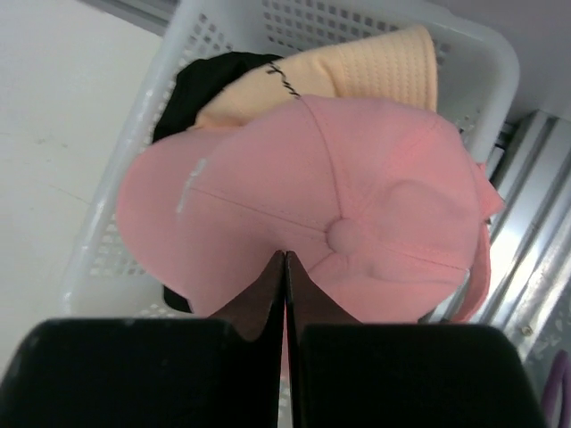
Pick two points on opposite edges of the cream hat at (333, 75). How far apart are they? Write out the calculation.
Physical size ~ 14.4 cm
Endpoints: (231, 83), (436, 67)
Size in the image = sqrt((436 - 231)**2 + (83 - 67)**2) = 206 px
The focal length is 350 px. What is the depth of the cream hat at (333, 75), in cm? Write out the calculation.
Distance from the camera = focal length * physical size / size in the image = 350 * 14.4 / 206 = 24.5 cm
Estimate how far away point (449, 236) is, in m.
0.17
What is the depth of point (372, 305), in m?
0.16
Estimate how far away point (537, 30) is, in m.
0.23
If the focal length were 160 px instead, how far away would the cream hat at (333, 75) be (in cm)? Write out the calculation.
Distance from the camera = focal length * physical size / size in the image = 160 * 14.4 / 206 = 11.2 cm
